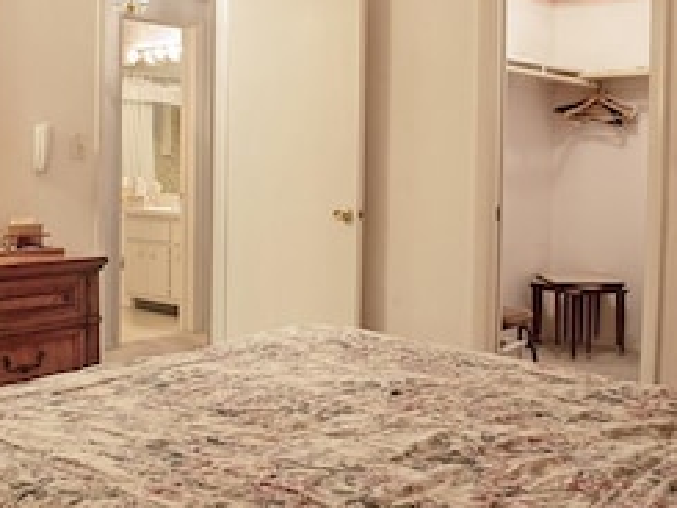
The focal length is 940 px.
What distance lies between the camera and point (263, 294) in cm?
472

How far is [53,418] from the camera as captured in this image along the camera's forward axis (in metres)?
1.74

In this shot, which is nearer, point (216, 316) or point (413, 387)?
point (413, 387)

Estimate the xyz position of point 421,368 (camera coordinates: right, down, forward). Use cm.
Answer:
(19, 27, 231)

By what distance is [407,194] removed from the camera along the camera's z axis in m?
4.41

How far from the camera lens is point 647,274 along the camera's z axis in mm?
3792

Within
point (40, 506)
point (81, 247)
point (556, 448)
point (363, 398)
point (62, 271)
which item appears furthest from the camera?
point (81, 247)

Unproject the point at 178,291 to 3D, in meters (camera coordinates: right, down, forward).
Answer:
(-1.10, 0.25, 6.37)

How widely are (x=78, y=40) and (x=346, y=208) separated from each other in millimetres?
1425

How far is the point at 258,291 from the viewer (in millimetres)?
4746

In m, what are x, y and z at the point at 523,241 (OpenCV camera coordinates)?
(1.14, -0.09, 6.11)

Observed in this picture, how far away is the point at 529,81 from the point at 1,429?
4.99 metres

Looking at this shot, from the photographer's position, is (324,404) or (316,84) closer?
(324,404)

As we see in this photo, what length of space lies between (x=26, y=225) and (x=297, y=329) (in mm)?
1424

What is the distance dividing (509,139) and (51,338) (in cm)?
347

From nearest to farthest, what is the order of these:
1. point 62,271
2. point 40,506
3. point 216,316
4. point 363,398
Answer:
point 40,506 < point 363,398 < point 62,271 < point 216,316

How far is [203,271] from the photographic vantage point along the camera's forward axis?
5630mm

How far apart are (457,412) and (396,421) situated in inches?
5.5

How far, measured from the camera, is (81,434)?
163cm

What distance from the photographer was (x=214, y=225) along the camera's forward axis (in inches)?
197

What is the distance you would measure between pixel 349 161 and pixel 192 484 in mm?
3066

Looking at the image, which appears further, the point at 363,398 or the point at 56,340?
the point at 56,340

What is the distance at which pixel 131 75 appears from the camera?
716 centimetres
